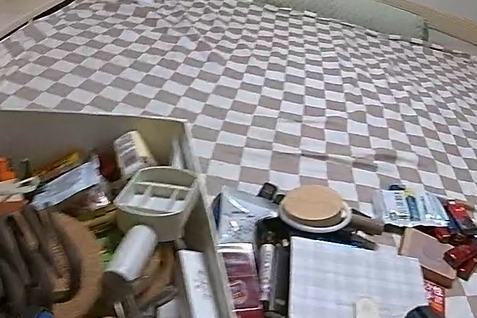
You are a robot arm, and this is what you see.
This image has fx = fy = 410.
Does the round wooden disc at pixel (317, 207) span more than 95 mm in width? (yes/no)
no
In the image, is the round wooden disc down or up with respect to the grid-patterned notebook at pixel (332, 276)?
up
